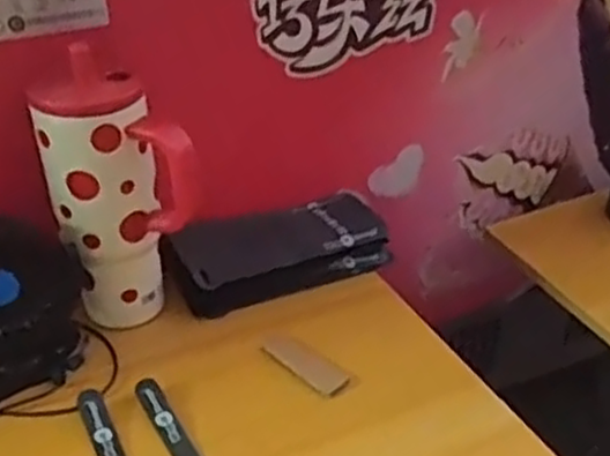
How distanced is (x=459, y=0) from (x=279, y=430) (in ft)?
1.440

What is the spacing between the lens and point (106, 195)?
2.164ft

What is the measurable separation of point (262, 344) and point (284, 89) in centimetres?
23.7

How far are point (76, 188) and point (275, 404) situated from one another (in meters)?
0.228

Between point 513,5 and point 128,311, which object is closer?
point 128,311

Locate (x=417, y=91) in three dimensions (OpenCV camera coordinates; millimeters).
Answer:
(114, -135, 843)

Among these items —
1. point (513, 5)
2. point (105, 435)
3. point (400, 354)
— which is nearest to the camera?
point (105, 435)

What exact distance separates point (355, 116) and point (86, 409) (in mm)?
383

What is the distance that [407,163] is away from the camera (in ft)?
2.897

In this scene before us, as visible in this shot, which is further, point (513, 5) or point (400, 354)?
point (513, 5)

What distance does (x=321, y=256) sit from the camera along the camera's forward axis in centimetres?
79.3

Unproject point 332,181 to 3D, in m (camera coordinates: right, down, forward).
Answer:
(0.029, -0.046, 0.862)

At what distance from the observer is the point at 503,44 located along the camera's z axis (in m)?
0.849

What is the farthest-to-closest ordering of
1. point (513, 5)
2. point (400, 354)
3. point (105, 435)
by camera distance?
1. point (513, 5)
2. point (400, 354)
3. point (105, 435)

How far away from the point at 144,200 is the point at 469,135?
1.284ft

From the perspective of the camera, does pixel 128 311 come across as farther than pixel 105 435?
Yes

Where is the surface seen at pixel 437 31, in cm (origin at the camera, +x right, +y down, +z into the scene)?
(12.8, -18.6, 81.1)

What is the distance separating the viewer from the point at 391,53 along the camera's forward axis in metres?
0.803

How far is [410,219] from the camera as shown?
924 mm

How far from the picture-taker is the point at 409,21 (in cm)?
79.1

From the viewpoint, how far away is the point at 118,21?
0.681 m

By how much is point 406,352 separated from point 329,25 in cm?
30.0

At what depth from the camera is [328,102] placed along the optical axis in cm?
80.7
